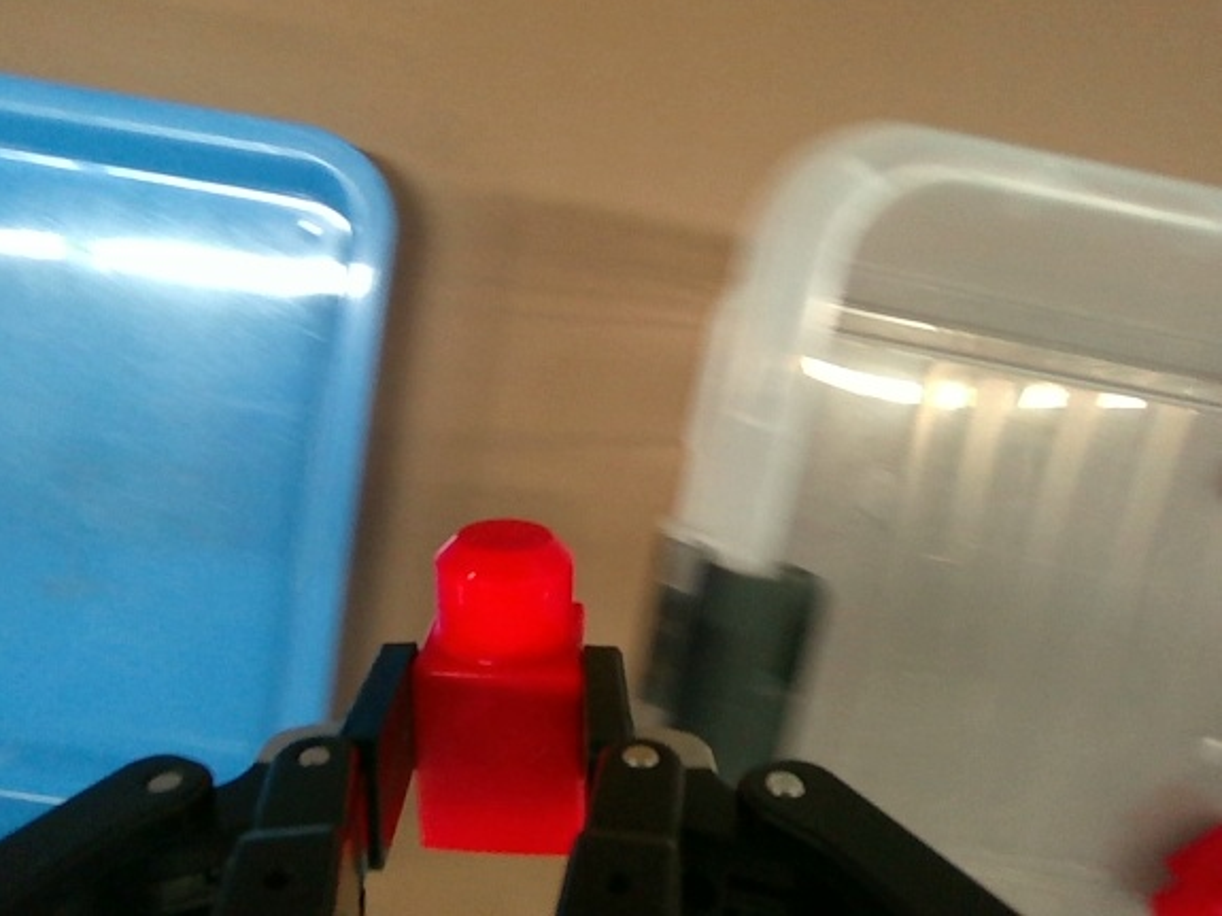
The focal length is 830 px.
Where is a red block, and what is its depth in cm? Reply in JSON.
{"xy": [496, 670], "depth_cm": 14.6}
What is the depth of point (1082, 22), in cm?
33.9
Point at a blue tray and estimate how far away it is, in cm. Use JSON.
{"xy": [124, 298], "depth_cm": 34.4}
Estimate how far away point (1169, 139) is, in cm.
34.4
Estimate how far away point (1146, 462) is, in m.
0.359
